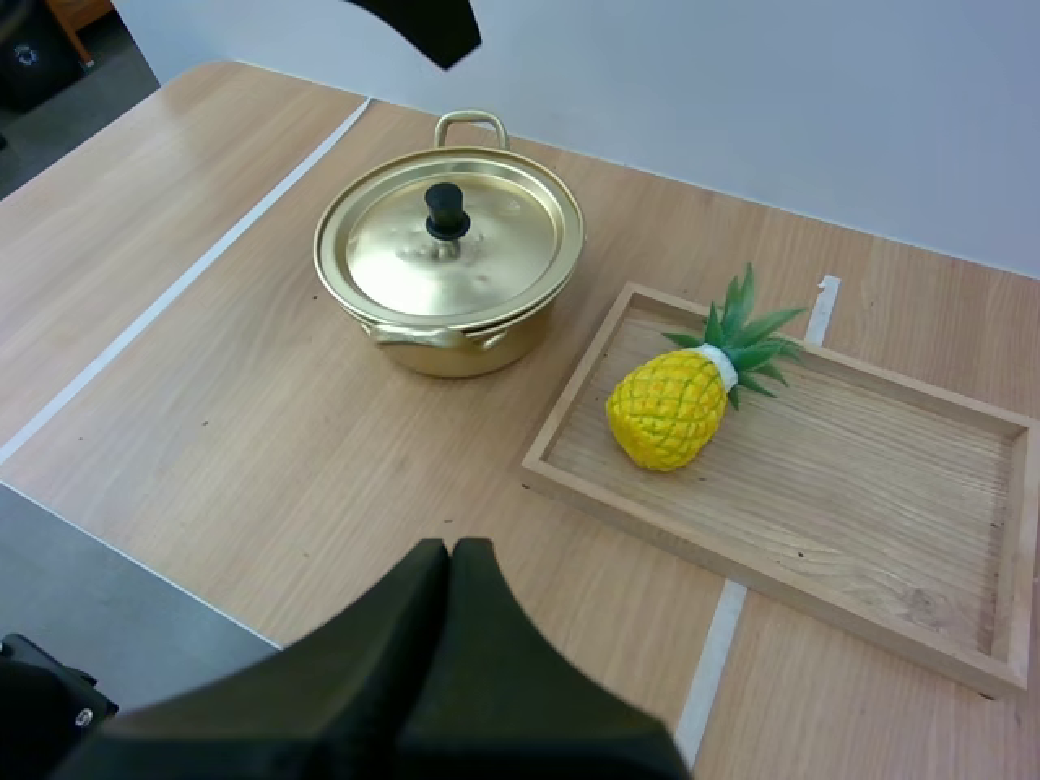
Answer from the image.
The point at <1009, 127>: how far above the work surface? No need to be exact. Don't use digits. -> One hundred one millimetres
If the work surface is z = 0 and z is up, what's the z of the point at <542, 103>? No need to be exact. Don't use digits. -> Thirty-seven millimetres
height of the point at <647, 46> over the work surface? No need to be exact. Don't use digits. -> One hundred four millimetres
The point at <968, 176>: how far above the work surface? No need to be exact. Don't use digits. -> Sixty-four millimetres
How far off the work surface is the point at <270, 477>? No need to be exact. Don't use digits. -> Zero millimetres
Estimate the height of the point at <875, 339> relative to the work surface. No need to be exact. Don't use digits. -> Zero millimetres
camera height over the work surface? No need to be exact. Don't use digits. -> Three hundred forty-five millimetres
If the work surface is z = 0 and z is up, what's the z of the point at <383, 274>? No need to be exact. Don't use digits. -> Seventy-three millimetres
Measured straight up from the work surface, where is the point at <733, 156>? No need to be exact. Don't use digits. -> Thirty-three millimetres
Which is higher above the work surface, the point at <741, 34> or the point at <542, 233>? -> The point at <741, 34>
